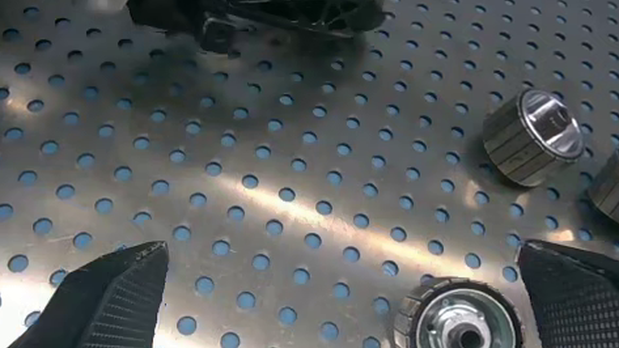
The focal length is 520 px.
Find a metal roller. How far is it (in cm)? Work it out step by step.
Position in the image: (533, 139)
Edge pixels: (492, 162), (569, 113)
Apparent span = sqrt((569 - 492)**2 + (162 - 113)**2) = 91 px
Actual span ~ 3.9 cm
Distance from the camera = focal length * actual span / apparent span = 520 * 3.9 / 91 = 22.3 cm
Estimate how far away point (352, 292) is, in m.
0.195
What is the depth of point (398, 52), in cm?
26.6
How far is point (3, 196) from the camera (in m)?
0.190
